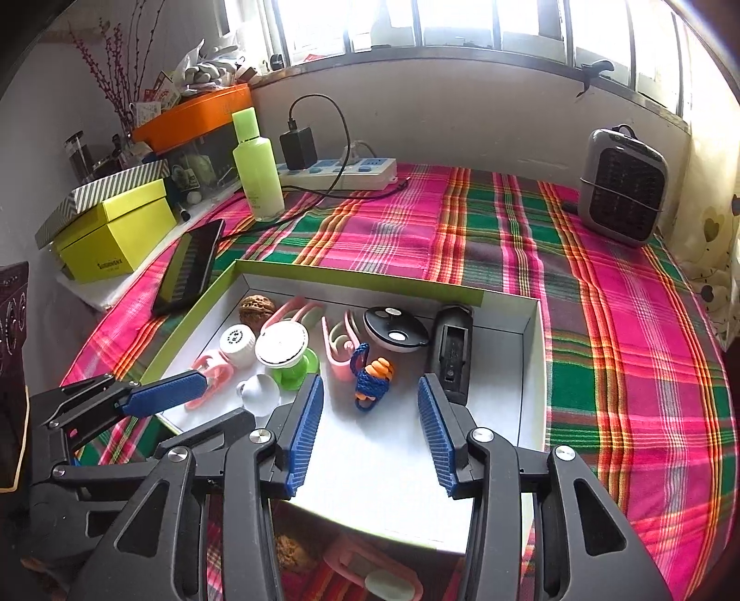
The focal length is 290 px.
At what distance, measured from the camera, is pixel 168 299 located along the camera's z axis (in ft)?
0.83

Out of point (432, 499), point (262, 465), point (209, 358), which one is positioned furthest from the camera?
point (209, 358)

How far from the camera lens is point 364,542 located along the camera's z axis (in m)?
0.10

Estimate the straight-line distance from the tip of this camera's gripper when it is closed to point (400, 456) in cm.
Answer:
4.8

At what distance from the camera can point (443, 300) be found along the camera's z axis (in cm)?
18.4

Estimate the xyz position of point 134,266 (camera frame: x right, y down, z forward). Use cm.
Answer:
(-37.5, -7.0, 34.1)

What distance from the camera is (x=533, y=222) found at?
284 mm

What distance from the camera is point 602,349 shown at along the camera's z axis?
0.522ft

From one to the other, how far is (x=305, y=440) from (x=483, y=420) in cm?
10.9

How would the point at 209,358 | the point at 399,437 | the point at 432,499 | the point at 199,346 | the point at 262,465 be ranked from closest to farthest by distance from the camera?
the point at 262,465, the point at 432,499, the point at 399,437, the point at 209,358, the point at 199,346

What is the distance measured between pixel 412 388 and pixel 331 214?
24.6cm

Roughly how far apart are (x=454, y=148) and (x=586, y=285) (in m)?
0.38

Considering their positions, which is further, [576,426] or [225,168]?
[225,168]

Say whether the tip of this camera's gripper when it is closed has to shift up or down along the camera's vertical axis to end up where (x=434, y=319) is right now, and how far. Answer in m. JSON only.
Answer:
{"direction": "up", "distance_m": 0.031}

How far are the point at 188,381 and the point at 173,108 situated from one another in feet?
1.69

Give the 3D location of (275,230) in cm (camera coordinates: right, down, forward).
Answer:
(-11.3, -9.7, 32.8)

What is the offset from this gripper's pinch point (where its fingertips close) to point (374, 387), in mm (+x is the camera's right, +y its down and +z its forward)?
(3, 7, 27)

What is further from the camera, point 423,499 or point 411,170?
point 411,170

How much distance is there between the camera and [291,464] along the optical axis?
7.1 cm

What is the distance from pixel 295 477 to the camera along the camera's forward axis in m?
0.07

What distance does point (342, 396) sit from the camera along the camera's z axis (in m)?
0.17

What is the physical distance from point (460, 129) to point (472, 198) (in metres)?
0.21

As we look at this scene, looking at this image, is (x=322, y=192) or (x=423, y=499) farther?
(x=322, y=192)

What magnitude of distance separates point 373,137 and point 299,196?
0.23 m

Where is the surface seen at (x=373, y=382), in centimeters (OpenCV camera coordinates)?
(0.3, 4.0, 15.5)

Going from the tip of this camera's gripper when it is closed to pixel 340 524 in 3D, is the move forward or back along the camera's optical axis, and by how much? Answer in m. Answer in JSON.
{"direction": "back", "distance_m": 0.038}

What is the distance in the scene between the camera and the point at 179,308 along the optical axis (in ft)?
0.82
